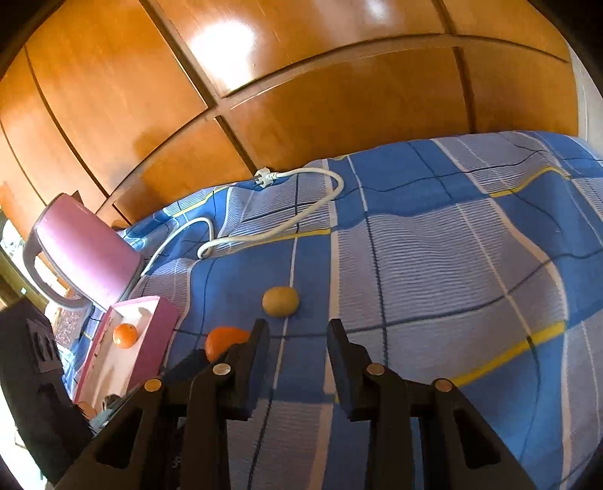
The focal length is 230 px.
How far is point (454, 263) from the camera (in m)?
0.148
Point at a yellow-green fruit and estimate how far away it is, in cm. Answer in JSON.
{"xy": [281, 300], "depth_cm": 17.9}
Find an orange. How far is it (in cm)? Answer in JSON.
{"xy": [222, 341], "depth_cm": 15.3}
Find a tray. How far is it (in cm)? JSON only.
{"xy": [155, 339], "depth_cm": 19.9}
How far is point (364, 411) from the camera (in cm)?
6.3
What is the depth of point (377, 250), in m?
0.187
